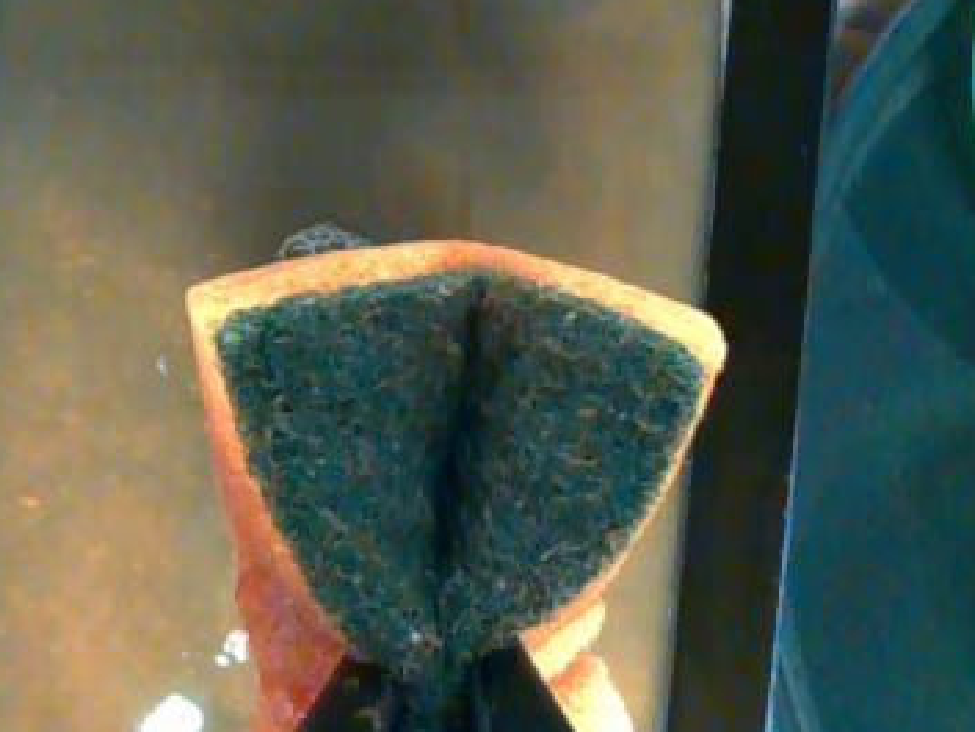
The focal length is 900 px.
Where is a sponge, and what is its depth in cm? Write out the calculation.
Position in the image: (459, 390)
Opposite edges: (205, 401), (597, 604)
Span in the image = √((597 - 205)² + (604 - 401)²) = 441 px
Physical span ≈ 4.2 cm
Depth = focal length × physical span / span in the image = 900 × 4.2 / 441 = 8.6 cm
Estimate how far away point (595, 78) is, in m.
0.216
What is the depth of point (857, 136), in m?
0.217
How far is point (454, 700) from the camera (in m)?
0.081
